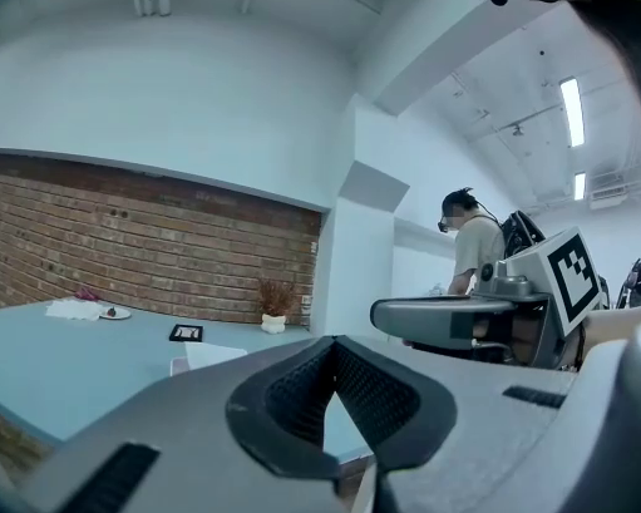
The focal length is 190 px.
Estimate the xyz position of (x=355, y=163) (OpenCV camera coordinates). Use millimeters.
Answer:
(173, -462, 867)

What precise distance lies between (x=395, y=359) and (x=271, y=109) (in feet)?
4.160

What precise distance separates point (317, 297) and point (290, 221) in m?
0.458

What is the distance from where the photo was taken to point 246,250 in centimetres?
95.9

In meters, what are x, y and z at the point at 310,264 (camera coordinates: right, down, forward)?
(-0.059, 0.044, 1.101)

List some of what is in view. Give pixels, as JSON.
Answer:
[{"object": "tissue box", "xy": [206, 359]}]

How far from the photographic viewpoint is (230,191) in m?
0.936

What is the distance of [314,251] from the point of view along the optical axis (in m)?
1.116

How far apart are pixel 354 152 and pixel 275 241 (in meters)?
0.629

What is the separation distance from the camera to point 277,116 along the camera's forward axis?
927 mm

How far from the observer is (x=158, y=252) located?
77.8 centimetres

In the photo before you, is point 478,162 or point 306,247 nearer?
point 306,247

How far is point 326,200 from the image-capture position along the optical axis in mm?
1019

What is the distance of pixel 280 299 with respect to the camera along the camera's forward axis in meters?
0.847

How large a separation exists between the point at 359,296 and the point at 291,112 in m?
1.152

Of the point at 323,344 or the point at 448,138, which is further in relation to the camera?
the point at 448,138

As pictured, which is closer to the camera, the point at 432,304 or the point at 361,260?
the point at 432,304

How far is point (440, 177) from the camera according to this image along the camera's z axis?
1.531 meters
